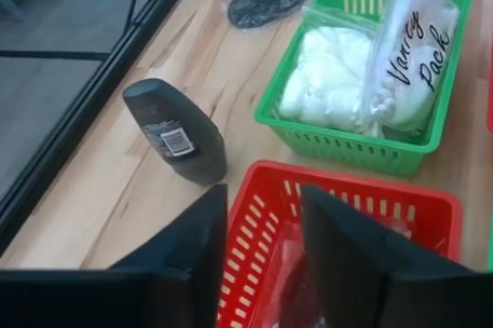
If the photo were rotated 90 degrees counterclockwise, would the dark bottle at pixel (181, 131) appear below or above the white packet at pixel (411, 50)?
Answer: below
If the robot kept only the right half of the image, would the white packet at pixel (411, 50) still be visible?
Answer: yes
